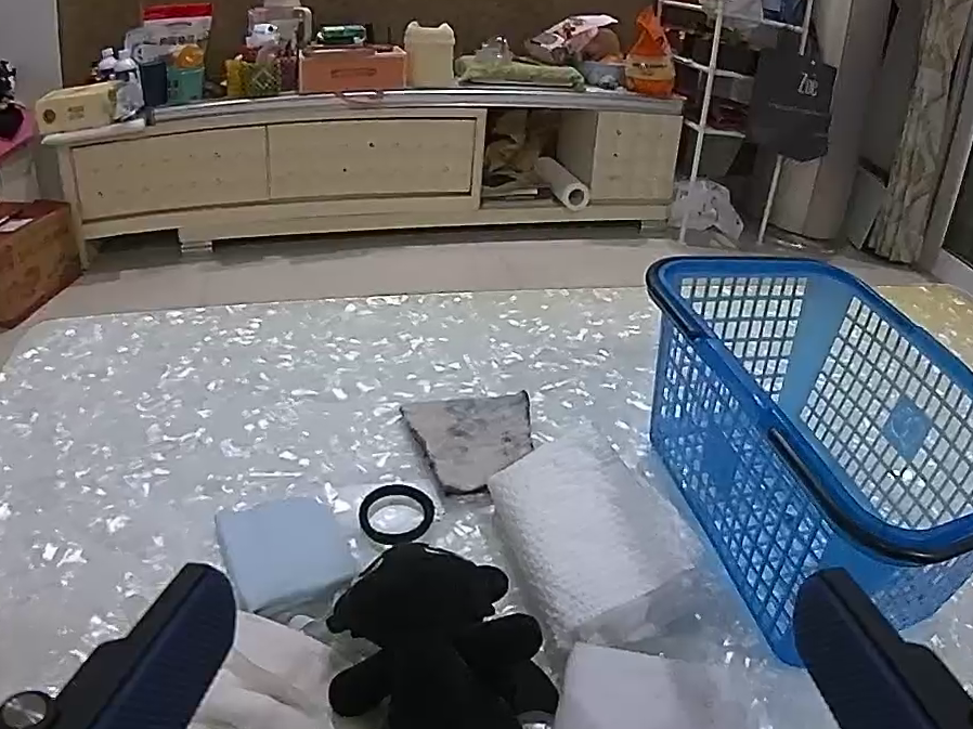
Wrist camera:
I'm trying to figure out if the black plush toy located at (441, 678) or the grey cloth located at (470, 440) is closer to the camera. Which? black plush toy
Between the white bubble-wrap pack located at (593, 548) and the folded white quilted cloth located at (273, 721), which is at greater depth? white bubble-wrap pack
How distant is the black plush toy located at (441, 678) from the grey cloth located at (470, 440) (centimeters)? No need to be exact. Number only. 21
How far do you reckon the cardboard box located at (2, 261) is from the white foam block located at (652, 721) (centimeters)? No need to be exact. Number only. 166
